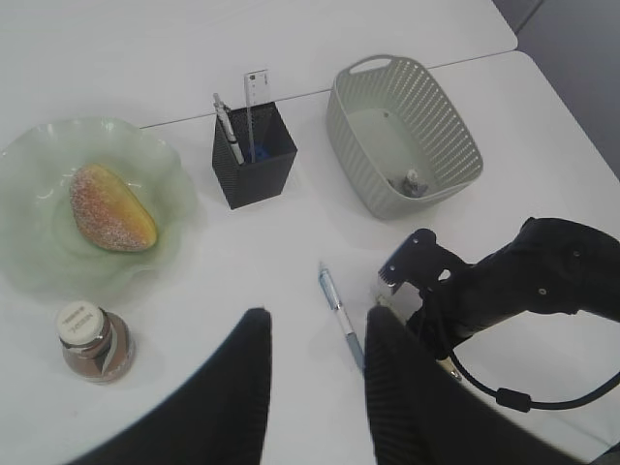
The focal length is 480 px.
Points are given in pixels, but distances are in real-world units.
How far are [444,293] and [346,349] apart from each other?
0.16 metres

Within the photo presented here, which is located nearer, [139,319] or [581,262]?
[581,262]

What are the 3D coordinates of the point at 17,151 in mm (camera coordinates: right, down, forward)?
(-325, -72, 533)

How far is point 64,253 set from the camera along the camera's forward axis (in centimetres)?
54.2

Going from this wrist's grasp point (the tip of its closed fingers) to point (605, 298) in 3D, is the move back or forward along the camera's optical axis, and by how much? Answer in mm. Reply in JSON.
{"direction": "forward", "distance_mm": 222}

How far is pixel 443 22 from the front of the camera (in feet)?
2.90

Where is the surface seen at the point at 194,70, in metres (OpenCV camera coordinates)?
(-0.173, -0.215, 0.704)

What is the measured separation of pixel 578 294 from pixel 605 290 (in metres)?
0.02

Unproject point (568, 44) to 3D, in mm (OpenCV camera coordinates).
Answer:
(521, -350, 977)

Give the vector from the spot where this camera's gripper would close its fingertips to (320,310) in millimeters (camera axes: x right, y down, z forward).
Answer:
(8, 84, 467)

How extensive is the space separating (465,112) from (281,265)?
0.43m

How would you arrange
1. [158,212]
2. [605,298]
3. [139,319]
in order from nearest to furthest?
[605,298] < [139,319] < [158,212]

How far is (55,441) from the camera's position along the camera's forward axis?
1.537 feet

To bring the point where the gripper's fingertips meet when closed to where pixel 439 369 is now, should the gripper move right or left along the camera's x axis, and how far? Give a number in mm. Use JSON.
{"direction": "right", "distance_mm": 21}

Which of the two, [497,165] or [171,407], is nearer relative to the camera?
[171,407]

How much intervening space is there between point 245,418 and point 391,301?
54.8cm

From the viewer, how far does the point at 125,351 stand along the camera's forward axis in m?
0.44

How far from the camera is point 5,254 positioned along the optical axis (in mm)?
491

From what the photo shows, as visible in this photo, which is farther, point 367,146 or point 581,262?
point 367,146

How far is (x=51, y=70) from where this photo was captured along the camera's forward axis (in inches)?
25.56

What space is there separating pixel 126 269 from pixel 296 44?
0.46 metres

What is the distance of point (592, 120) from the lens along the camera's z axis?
0.97m

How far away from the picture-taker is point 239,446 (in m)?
0.08

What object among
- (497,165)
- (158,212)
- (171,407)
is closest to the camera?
(171,407)

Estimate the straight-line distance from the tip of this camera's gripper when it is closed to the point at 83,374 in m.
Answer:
0.40

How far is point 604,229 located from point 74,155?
771 millimetres

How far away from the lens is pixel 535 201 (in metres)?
0.75
